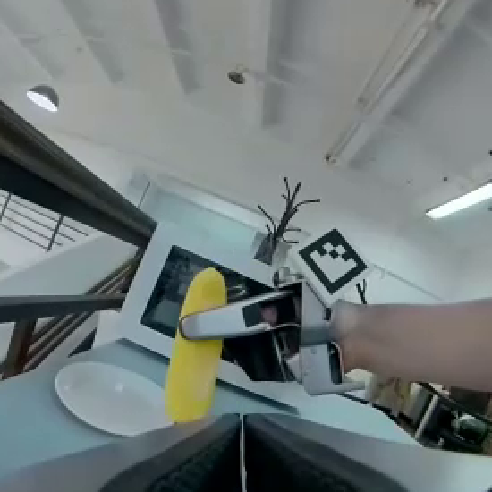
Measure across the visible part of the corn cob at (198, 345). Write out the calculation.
True size ≈ 4.6 cm
Endpoints: (175, 342), (221, 349)
Size in the image = √((221 − 175)² + (349 − 342)²) = 47 px
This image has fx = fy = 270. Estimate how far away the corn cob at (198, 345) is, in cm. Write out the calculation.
Depth = focal length × true size / size in the image = 270 × 4.6 / 47 = 26.4 cm
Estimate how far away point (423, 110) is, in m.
2.290
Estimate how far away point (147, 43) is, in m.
2.995
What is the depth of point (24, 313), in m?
0.359
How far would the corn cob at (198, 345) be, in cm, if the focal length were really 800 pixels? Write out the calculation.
Depth = focal length × true size / size in the image = 800 × 4.6 / 47 = 78.3 cm
